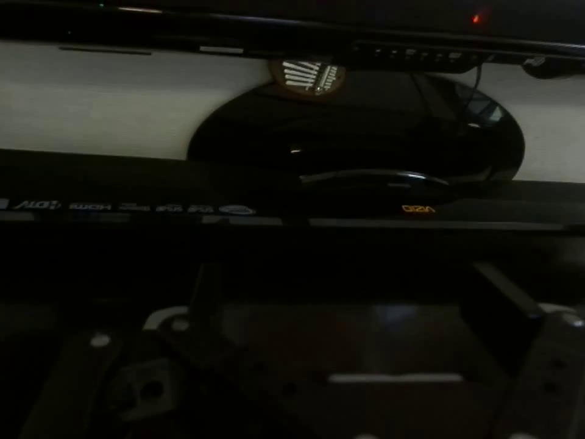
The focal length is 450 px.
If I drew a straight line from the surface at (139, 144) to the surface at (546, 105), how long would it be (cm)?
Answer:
Just about 44.9 cm.
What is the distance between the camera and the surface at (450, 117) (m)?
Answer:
Approximately 0.500 m.
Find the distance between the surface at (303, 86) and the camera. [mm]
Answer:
Roughly 432 mm from the viewpoint.
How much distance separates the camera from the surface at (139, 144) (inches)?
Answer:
It's roughly 17.0 in from the lens.
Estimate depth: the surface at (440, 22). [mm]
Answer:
Around 353 mm.
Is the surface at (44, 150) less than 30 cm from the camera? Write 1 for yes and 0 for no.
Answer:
0
